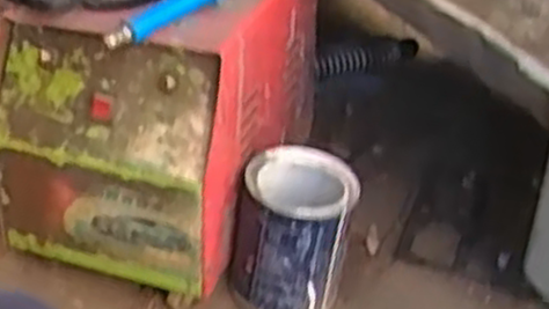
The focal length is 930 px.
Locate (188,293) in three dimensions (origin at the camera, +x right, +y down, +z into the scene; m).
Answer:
(-0.080, 0.129, 0.864)

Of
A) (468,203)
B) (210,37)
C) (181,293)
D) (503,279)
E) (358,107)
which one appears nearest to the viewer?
(210,37)

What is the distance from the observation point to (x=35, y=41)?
0.840 meters

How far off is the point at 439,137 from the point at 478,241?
0.635ft

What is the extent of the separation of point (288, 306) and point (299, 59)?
28.1cm

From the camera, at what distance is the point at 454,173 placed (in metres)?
1.093

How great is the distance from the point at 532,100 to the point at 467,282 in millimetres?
298

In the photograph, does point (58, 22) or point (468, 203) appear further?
point (468, 203)

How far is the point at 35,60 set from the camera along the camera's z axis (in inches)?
33.28

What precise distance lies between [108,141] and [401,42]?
0.618 m

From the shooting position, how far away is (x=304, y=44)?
1.017 m

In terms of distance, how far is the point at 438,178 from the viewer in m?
1.096

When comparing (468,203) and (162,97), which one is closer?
(162,97)

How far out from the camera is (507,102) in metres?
1.170

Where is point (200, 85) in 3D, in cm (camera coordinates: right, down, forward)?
(-6.4, -6.0, 80.1)

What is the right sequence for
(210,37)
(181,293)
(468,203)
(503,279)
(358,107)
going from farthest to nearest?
(358,107)
(468,203)
(503,279)
(181,293)
(210,37)

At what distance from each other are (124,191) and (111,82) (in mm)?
98

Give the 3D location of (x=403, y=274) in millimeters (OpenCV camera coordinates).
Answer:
(134, 125, 966)

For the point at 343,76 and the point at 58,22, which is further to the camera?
the point at 343,76

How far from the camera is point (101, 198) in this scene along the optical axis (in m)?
0.842

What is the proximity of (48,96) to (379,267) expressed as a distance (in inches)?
15.11

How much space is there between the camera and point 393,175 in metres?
1.127

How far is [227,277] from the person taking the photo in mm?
909
